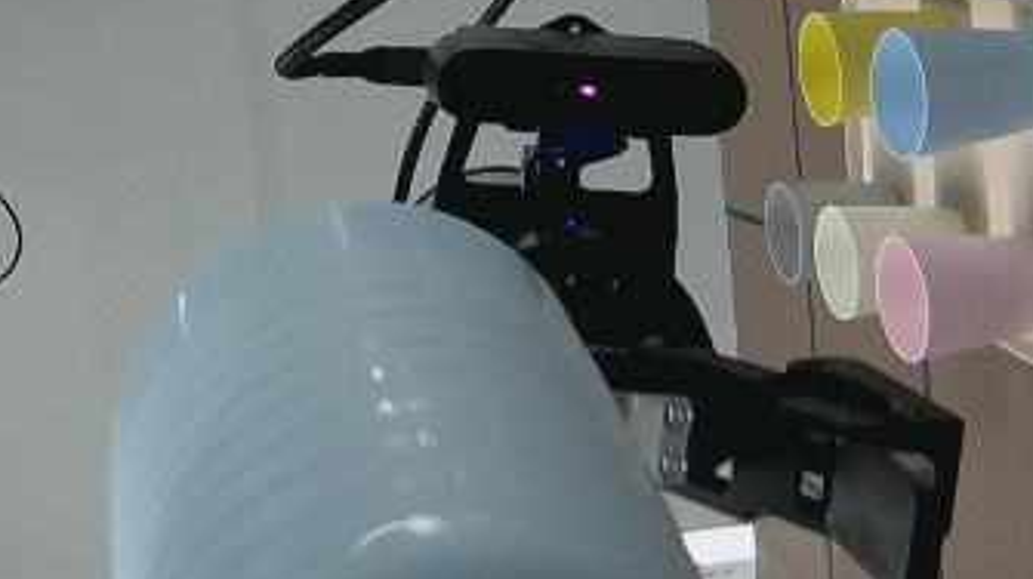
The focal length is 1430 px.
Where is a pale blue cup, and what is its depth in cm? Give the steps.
Pixel: (951, 90)
Edges: (957, 28), (963, 145)
Apparent size = √((963 - 957)² + (145 - 28)²) = 117 px
Real size ≈ 6.6 cm
Distance from the camera = focal length · real size / apparent size = 1430 · 6.6 / 117 = 80.7 cm
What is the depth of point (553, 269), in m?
0.385
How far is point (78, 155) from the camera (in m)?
2.081
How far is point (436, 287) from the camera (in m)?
0.171
